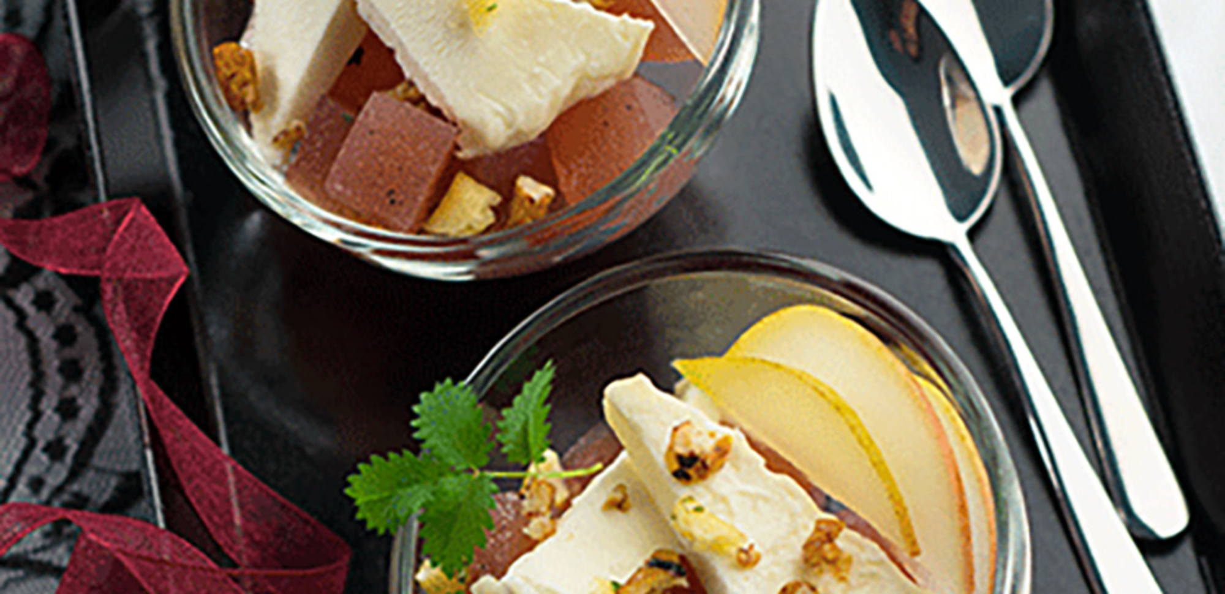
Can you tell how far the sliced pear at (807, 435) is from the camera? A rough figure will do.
0.30m.
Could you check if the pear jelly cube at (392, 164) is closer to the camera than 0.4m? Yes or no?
Yes.
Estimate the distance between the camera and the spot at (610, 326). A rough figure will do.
0.33m.
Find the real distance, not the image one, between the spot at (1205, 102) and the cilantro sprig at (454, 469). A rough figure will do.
0.23m.
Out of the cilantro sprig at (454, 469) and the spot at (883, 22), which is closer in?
The cilantro sprig at (454, 469).
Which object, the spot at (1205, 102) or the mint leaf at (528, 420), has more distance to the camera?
The spot at (1205, 102).
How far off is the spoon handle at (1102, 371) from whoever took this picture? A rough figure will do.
0.33m.
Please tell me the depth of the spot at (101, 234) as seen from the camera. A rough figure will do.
0.35m.
